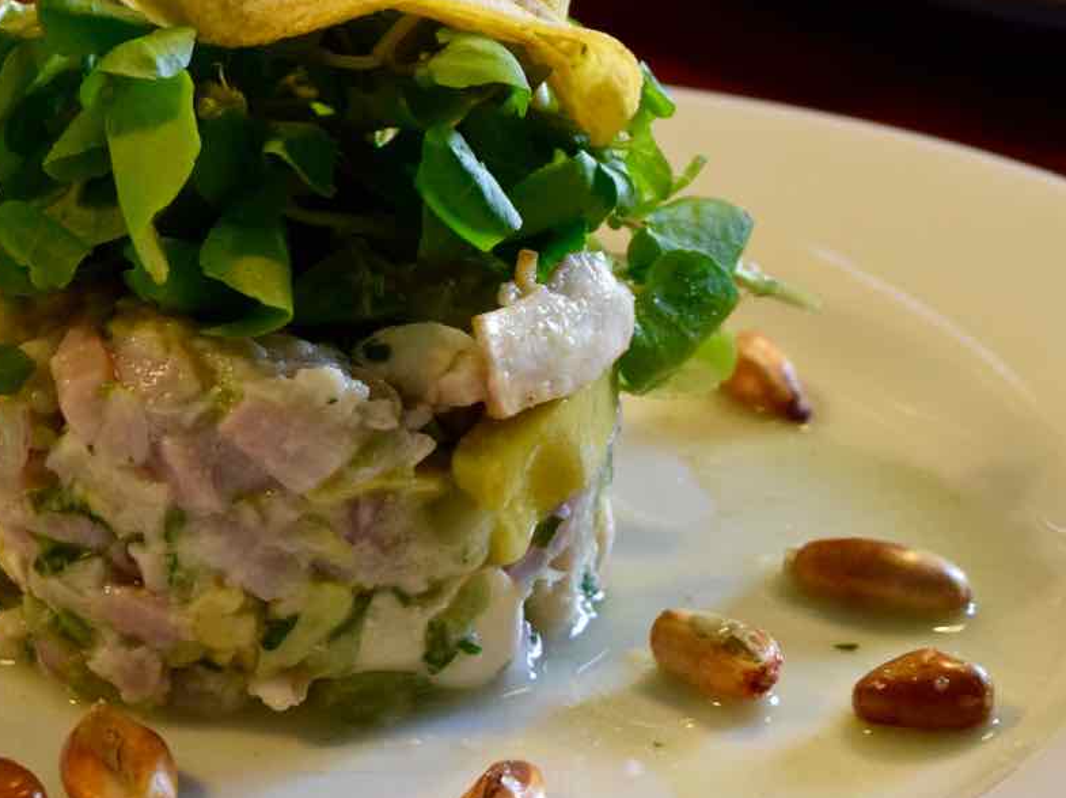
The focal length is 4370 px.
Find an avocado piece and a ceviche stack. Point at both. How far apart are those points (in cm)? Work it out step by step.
Avocado piece: at (534, 463), depth ≈ 54.1 cm
Ceviche stack: at (281, 278), depth ≈ 52.2 cm
Difference across the image ≈ 3.9 cm
Depth difference = 54.1 - 52.2 = 1.9 cm
Total distance = sqrt(difference across the image^2 + depth difference^2) = sqrt(3.9^2 + 1.9^2) = 4.3 cm
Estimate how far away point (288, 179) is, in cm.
52.9
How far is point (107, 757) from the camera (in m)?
0.522
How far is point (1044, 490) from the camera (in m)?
0.591
